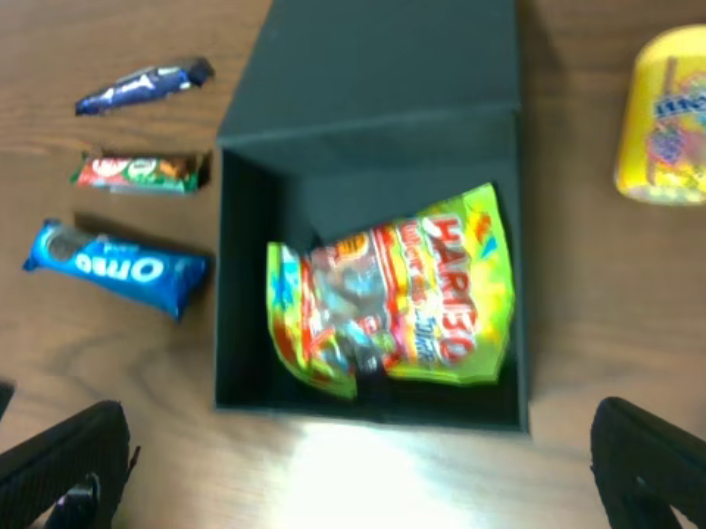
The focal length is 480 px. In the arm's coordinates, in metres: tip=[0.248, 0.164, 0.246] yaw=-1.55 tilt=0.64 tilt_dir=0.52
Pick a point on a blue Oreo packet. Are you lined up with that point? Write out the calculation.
Blue Oreo packet: at (153, 276)
Spot straight below the gripper: (469, 360)
Error right in the picture ≈ -0.254 m
Error up in the picture ≈ 0.059 m
Picture right, in the arm's axes = (cos(yaw), sin(yaw)) = (cos(-1.55), sin(-1.55)) = (0.021, -1.000)
Picture up, in the arm's axes = (-sin(yaw), cos(yaw)) = (1.000, 0.021)
Move = error right · picture right + error up · picture up = -0.254 · (0.021, -1.000) + 0.059 · (1.000, 0.021) = (0.054, 0.255) m
Goal = tip + move = (0.248, 0.164) + (0.054, 0.255) = (0.302, 0.419) m
Length of the move = √(0.054² + 0.255²) = 0.261 m
Lined up (within 0.02 m)? 0.261 ≥ 0.02, so no
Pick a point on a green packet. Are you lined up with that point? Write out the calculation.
Green packet: at (391, 303)
Spot straight below the gripper: (469, 360)
Error right in the picture ≈ -0.054 m
Error up in the picture ≈ 0.036 m
Picture right, in the arm's axes = (cos(yaw), sin(yaw)) = (cos(-1.55), sin(-1.55)) = (0.021, -1.000)
Picture up, in the arm's axes = (-sin(yaw), cos(yaw)) = (1.000, 0.021)
Move = error right · picture right + error up · picture up = -0.054 · (0.021, -1.000) + 0.036 · (1.000, 0.021) = (0.035, 0.055) m
Goal = tip + move = (0.248, 0.164) + (0.035, 0.055) = (0.283, 0.219) m
Length of the move = √(0.035² + 0.055²) = 0.065 m
Lined up (within 0.02 m)? 0.065 ≥ 0.02, so no
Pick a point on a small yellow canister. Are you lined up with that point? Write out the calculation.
Small yellow canister: at (686, 109)
Spot straight below the gripper: (469, 360)
Error right in the picture ≈ 0.121 m
Error up in the picture ≈ 0.140 m
Picture right, in the arm's axes = (cos(yaw), sin(yaw)) = (cos(-1.55), sin(-1.55)) = (0.021, -1.000)
Picture up, in the arm's axes = (-sin(yaw), cos(yaw)) = (1.000, 0.021)
Move = error right · picture right + error up · picture up = 0.121 · (0.021, -1.000) + 0.140 · (1.000, 0.021) = (0.143, -0.118) m
Goal = tip + move = (0.248, 0.164) + (0.143, -0.118) = (0.391, 0.046) m
Length of the move = √(0.143² + (-0.118)²) = 0.185 m
Lined up (within 0.02 m)? 0.185 ≥ 0.02, so no
